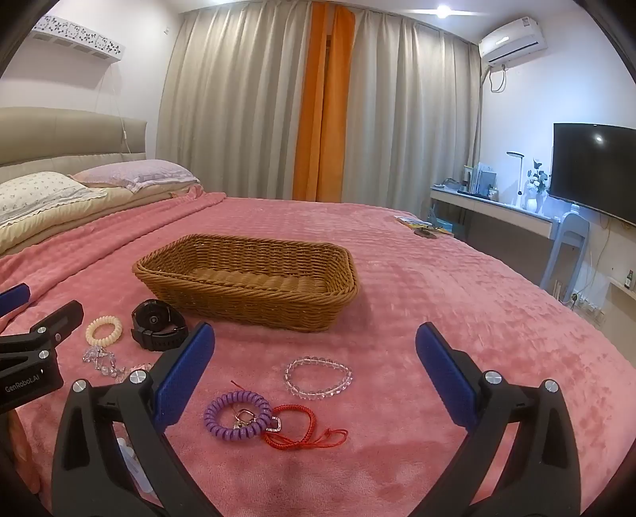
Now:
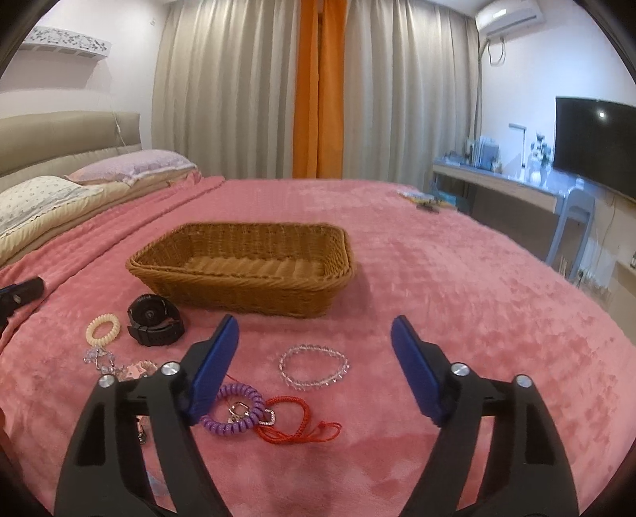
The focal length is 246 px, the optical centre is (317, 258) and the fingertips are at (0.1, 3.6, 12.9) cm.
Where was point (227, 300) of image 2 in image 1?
[233, 311]
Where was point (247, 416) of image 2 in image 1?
[255, 422]
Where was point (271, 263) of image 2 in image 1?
[275, 279]
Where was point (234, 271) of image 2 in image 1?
[241, 283]
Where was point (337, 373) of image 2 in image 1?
[341, 384]
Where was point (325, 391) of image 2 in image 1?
[330, 400]
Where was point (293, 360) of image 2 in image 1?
[298, 371]
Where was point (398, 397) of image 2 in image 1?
[400, 408]
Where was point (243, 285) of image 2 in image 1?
[251, 296]
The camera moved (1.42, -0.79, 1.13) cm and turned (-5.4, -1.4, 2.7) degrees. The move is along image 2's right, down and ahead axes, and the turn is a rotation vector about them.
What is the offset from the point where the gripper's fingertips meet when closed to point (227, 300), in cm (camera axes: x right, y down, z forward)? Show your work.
Match in image 1: (233, 311)
Lens distortion: small
Corrected for the turn = (233, 311) rotated by (5.4, 1.4, -2.7) degrees = (243, 290)
Parallax in x = 243 - 227 = 16 px
Pixels from centre = 243 - 317 = -74 px
Depth = (focal length * move right - pixels from centre * move ahead) / parallax = (246 * 1.42 - (-74) * 1.13) / 16 = (349.32 - (-83.62)) / 16 = 432.94 / 16 = 27.1 cm
Right of the camera: about -10.4 cm
Down from the camera: about 4.9 cm
Offset = (right, down, depth) - fingertips = (-10.4, 4.9, 27.1) - (0.1, 3.6, 12.9) = (-10.5, 1.3, 14.2) cm
Would closing now pinch that exact spot? no
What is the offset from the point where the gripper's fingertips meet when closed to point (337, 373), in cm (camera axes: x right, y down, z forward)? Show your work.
Match in image 1: (341, 384)
Lens distortion: too large to triangulate
Depth by eye: about 20.1 cm
Right of the camera: about 1.8 cm
Down from the camera: about 10.2 cm
Offset = (right, down, depth) - fingertips = (1.8, 10.2, 20.1) - (0.1, 3.6, 12.9) = (1.7, 6.6, 7.2) cm
Would closing now pinch that exact spot? no
